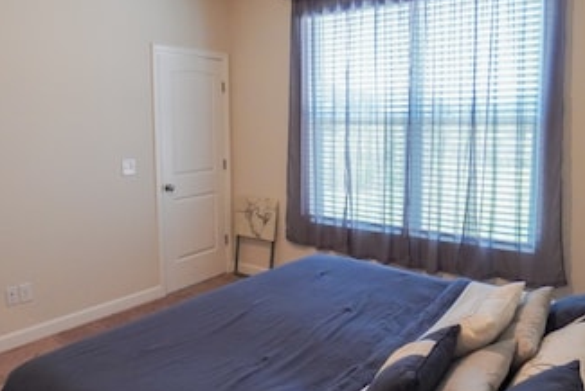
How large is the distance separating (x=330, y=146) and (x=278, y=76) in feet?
2.64

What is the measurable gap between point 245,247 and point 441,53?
2.48 m

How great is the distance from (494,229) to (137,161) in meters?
2.64

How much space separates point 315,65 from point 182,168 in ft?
4.61

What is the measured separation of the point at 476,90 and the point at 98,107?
2.62 m

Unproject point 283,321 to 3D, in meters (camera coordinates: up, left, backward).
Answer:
(-0.52, 0.04, -2.11)

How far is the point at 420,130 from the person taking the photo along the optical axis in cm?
358

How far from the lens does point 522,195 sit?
3.25 m

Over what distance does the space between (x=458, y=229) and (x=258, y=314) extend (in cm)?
187

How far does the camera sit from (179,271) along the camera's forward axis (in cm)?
436

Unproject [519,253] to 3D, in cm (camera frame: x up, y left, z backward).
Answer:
(-36, -145, -328)

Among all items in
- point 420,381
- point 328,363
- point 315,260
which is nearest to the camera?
point 420,381

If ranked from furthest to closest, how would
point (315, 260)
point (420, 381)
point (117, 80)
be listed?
point (117, 80)
point (315, 260)
point (420, 381)

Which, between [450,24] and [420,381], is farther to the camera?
[450,24]

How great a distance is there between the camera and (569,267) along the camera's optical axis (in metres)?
3.19

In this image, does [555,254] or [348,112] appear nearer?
[555,254]

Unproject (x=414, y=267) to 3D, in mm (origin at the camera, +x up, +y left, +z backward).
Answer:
(-520, -891, -3736)

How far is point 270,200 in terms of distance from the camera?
4540 millimetres

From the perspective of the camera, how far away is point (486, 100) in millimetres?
3272

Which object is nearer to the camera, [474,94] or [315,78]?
[474,94]

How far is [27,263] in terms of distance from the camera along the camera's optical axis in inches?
132

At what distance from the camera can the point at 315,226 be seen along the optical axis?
423 cm

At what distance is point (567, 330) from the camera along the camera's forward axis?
5.28 ft
